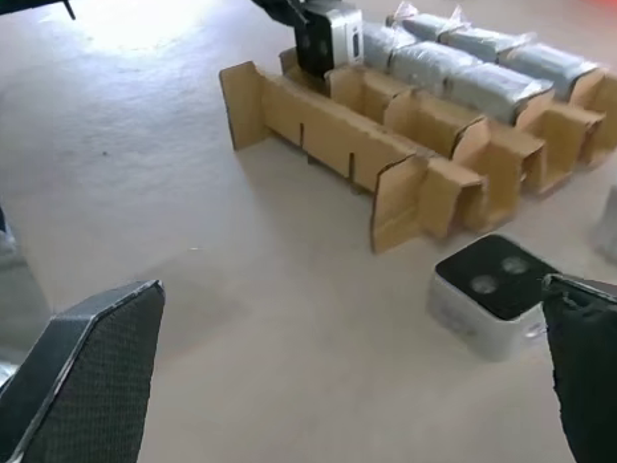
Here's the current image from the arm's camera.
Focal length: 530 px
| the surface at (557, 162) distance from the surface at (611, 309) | 22.7 cm |
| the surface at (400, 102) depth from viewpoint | 28.6 cm |
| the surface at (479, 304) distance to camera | 19.5 cm |
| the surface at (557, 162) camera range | 28.2 cm |
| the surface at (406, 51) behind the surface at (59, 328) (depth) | 24.3 cm |
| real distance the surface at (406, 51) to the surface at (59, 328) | 28.6 cm |
